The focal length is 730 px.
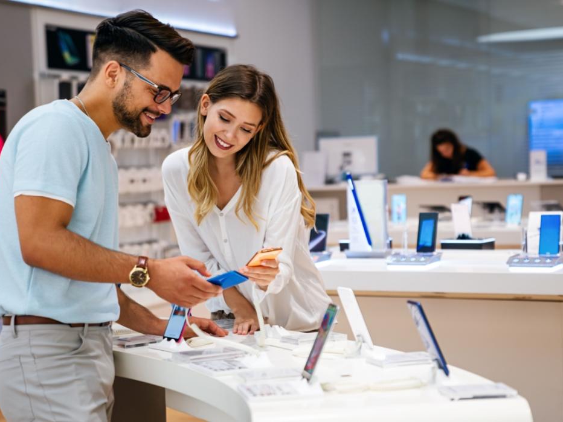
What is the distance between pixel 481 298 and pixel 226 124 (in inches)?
58.8

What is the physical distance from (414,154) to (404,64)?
1282 millimetres

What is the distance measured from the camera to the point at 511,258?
3.09m

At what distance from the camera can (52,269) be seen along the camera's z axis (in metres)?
1.61

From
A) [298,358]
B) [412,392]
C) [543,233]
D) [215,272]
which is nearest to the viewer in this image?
[412,392]

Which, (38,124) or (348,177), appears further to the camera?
(348,177)

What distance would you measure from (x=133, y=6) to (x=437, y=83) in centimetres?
485

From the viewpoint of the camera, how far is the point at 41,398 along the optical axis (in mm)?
1669

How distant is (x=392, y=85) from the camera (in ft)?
34.1

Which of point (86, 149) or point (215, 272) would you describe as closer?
point (86, 149)

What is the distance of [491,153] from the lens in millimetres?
10034

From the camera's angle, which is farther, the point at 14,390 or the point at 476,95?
the point at 476,95

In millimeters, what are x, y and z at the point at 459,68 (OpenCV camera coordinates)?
(2471, -1980, 10135)

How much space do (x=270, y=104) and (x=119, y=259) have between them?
0.90 metres

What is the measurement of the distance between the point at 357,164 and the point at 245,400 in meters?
7.46

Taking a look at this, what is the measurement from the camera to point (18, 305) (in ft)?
5.39

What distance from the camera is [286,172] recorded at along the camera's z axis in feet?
7.63

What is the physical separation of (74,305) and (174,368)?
338 millimetres

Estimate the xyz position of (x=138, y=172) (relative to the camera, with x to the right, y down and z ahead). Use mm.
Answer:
(-1261, -336, 6440)

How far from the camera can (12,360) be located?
65.8 inches

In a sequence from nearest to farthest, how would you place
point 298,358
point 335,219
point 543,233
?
point 298,358 < point 543,233 < point 335,219

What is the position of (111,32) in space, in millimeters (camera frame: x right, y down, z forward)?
(-417, -437, 1791)

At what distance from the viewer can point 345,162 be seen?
29.4ft
